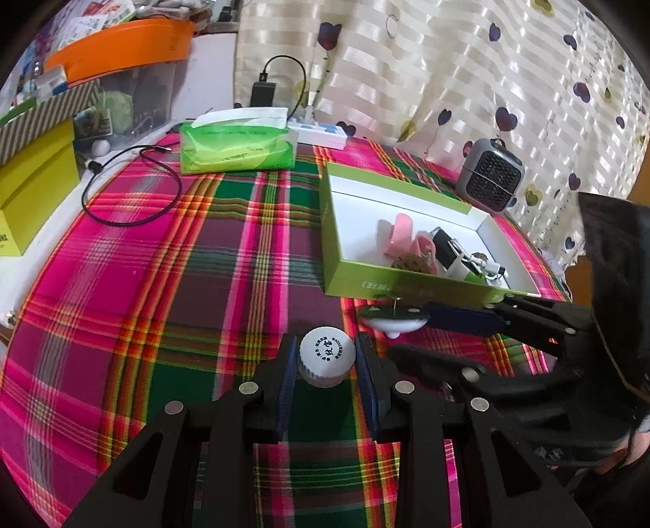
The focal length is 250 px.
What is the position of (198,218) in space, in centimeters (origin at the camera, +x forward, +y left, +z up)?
(19.3, 10.9, 5.0)

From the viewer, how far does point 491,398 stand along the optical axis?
0.253ft

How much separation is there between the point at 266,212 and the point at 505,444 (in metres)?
0.229

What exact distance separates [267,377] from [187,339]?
0.233 feet

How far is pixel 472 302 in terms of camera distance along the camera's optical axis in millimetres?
190

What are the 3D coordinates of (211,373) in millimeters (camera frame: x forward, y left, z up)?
(118, 61, -53)

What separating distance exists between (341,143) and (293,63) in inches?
7.50

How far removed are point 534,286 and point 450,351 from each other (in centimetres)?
15.6

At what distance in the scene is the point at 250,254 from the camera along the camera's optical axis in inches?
7.15

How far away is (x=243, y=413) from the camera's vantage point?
0.065 metres

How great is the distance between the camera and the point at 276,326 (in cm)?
14.8

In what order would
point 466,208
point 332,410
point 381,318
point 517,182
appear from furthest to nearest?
point 517,182 → point 466,208 → point 381,318 → point 332,410

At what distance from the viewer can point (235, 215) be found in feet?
0.675

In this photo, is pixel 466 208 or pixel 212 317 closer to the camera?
pixel 212 317

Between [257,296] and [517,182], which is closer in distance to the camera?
[257,296]

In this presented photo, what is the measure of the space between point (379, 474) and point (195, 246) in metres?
0.195

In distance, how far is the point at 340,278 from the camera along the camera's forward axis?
0.522 ft

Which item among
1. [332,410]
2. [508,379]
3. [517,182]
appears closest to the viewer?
[508,379]

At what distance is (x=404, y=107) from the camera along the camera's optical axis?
417mm

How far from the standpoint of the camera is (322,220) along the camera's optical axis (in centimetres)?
21.9

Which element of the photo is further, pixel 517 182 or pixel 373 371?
pixel 517 182

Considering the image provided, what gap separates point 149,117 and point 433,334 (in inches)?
20.53

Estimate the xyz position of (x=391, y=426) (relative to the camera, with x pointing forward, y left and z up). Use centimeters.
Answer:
(6.4, -2.0, -4.6)
